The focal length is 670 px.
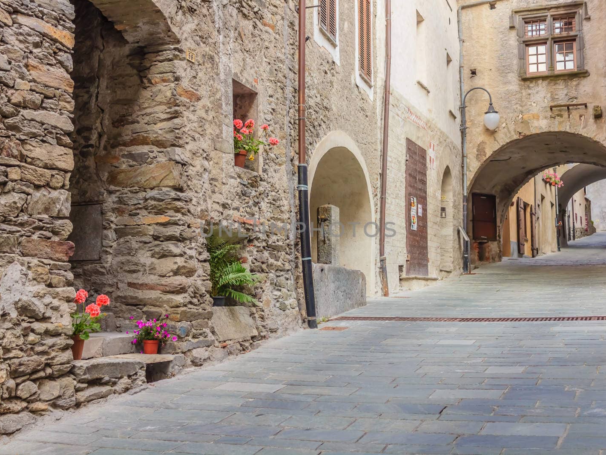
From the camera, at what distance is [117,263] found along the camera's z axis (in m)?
5.23

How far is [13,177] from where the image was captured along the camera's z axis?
3.61 metres

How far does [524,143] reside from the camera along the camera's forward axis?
17.6 m

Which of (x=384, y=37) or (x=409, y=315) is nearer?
(x=409, y=315)

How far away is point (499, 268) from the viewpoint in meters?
17.3

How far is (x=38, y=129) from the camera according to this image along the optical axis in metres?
3.79

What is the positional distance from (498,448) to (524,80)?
15289mm

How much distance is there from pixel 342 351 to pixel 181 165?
2.14 metres

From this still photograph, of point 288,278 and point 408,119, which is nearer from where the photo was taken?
point 288,278

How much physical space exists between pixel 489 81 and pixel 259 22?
1179 cm

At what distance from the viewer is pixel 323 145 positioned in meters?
8.79

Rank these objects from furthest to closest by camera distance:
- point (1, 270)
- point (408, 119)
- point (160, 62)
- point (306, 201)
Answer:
1. point (408, 119)
2. point (306, 201)
3. point (160, 62)
4. point (1, 270)

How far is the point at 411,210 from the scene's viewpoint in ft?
42.3

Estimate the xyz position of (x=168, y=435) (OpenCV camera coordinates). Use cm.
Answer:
(-67, 104, 335)

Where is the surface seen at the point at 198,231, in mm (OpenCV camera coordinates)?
(-839, 31, 5410)

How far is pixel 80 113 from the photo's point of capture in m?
5.34

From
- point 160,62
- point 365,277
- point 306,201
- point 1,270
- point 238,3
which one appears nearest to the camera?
point 1,270

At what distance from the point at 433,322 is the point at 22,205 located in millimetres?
5184

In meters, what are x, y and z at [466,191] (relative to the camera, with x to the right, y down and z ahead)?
(4.16, -0.92, 17.18)

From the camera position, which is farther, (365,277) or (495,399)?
(365,277)

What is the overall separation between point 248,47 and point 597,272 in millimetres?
10752

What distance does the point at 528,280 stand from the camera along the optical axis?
13.5m

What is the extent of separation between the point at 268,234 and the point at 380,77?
565 cm
